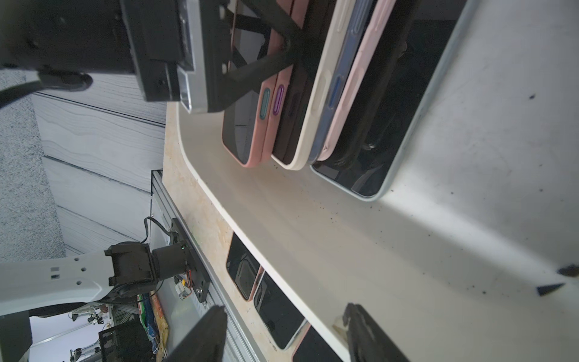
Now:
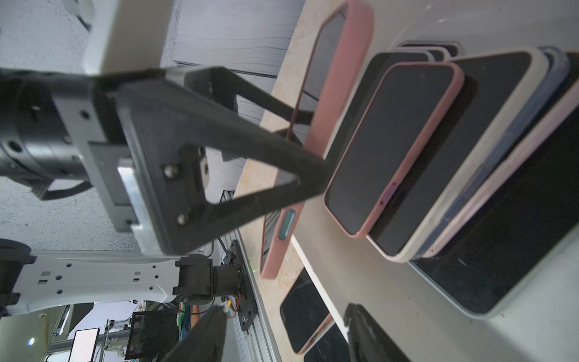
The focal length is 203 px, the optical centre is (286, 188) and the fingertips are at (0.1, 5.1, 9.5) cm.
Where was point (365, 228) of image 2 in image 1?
[256, 149]
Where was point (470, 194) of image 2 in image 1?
[346, 73]
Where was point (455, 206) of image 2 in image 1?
[334, 90]
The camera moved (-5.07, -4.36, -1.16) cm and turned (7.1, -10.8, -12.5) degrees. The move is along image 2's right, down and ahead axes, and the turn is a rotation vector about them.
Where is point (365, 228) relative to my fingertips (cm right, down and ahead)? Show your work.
Match in image 1: (256, 149)
Lens distortion: small, but non-square pixels can throw off triangulation
Depth by eye ≈ 18.0 cm
Right of the camera ≈ 7.1 cm
Down from the camera ≈ 3.3 cm
Offset = (right, down, depth) - fingertips = (7.1, 3.3, 18.0) - (0.1, 5.1, 9.5) = (7.0, -1.8, 8.5) cm
Would closing now pinch that exact spot? no
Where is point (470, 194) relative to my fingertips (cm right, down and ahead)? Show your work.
Match in image 1: (346, 73)
Lens distortion: small, but non-square pixels can throw off triangulation
Depth by eye ≈ 13.6 cm
Right of the camera = (x - centre x) * depth / focal length = (470 - 286) * 13.6 / 203 = 12.3 cm
Down from the camera = (y - centre y) * depth / focal length = (194 - 188) * 13.6 / 203 = 0.4 cm
Offset = (right, down, depth) - fingertips = (12.3, 0.4, 13.6) - (0.1, 5.1, 9.5) = (12.2, -4.7, 4.1) cm
Would closing now pinch that exact spot? no
